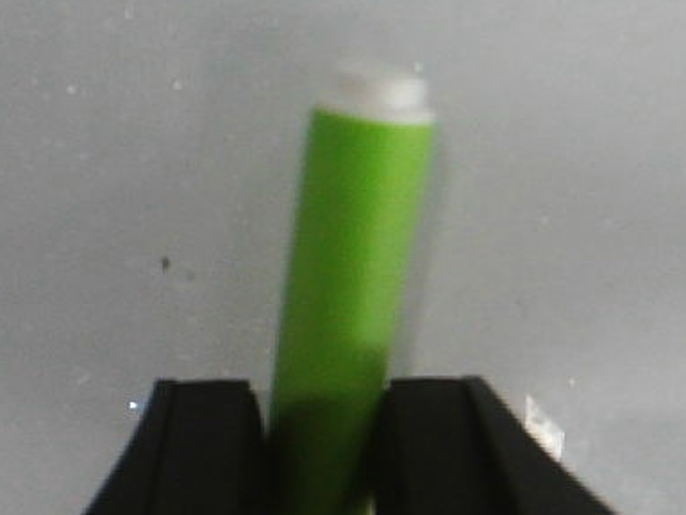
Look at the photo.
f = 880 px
What's the range from the camera to the green highlighter @ (345, 320)?
A. 4 inches
B. 9 inches
Answer: A
What's the range from the camera to point (424, 152)?
A. 2 inches
B. 4 inches
C. 8 inches
D. 1 inch
Answer: B
What's the range from the camera to point (354, 483)?
A. 4 inches
B. 2 inches
Answer: A
What's the range from the camera to point (97, 485)?
A. 4 inches
B. 5 inches
Answer: B
What's the range from the camera to point (261, 231)?
A. 5 inches
B. 3 inches
Answer: A
What's the range from the camera to point (183, 133) in inches? Roughly is fine.
Answer: 5 inches
